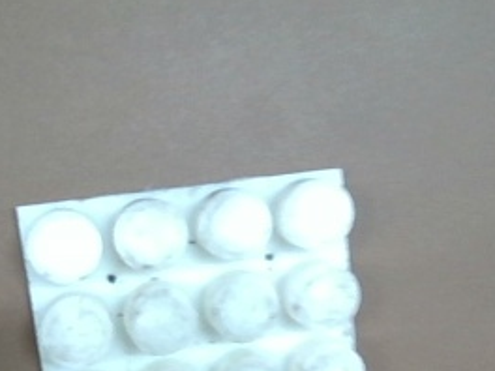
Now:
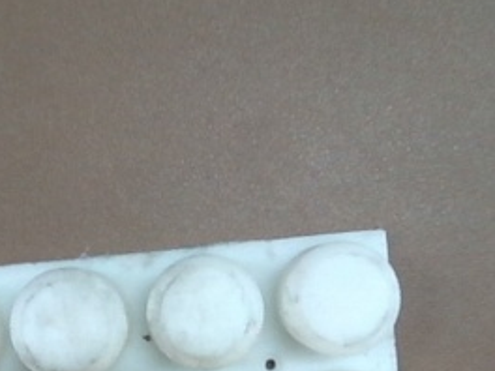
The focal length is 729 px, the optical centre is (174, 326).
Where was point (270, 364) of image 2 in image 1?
[270, 256]
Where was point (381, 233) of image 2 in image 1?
[341, 170]
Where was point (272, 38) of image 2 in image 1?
[270, 41]
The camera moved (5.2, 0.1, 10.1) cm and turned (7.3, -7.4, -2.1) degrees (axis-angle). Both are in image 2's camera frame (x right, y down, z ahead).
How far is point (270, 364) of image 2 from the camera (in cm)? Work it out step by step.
Match in image 1: (270, 256)
Lens distortion: small
With the camera's turn undone = (270, 256) rotated by (-7.3, 7.4, 2.1) degrees = (368, 354)
Parallax in x = 368 − 270 = 98 px
Pixels from centre = 368 − 174 = 194 px
Depth = (focal length × move right − pixels from centre × move ahead) ÷ parallax = (729 × 5.2 − 194 × 10.1) ÷ 98 = (3790.8 − 1959.4) ÷ 98 = 1831.4 ÷ 98 = 18.7 cm
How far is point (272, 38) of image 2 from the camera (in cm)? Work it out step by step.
Match in image 1: (270, 41)
Lens distortion: small
With the camera's turn undone = (270, 41) rotated by (-7.3, 7.4, 2.1) degrees = (371, 143)
Parallax in y = 143 − 38 = 105 px
Pixels from centre = 143 − 326 = -183 px
Depth = (focal length × move down − pixels from centre × move ahead) ÷ parallax = (729 × 0.1 − (-183) × 10.1) ÷ 105 = (72.9 − (-1848.3)) ÷ 105 = 1921.2 ÷ 105 = 18.3 cm
